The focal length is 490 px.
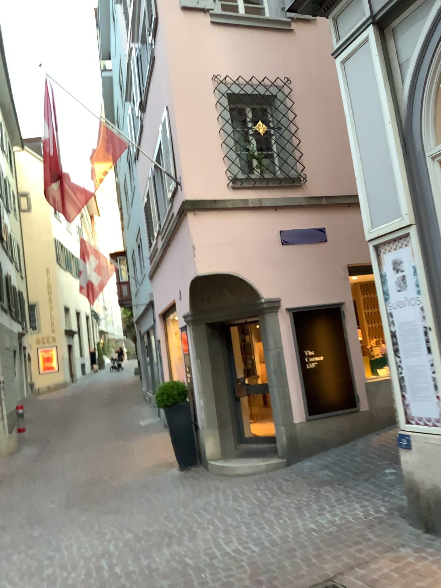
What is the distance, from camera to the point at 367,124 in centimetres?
413

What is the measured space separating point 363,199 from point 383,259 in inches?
21.3

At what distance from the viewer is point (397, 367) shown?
4.00 meters

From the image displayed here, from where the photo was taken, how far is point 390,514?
4.14 metres

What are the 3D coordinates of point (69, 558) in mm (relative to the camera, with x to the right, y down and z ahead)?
(-1318, 2368, 4316)

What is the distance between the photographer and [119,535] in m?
4.62

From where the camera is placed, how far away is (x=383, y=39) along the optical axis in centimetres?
401

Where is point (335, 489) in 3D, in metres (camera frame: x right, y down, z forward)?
(1.16, 2.02, 4.94)

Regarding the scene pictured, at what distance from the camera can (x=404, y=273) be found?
3.92m

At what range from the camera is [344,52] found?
4.34 meters

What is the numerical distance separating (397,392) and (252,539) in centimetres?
169

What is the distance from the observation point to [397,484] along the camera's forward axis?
4.75 m

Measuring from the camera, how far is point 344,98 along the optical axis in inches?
173

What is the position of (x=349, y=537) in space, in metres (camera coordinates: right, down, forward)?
(1.01, 1.94, 3.83)
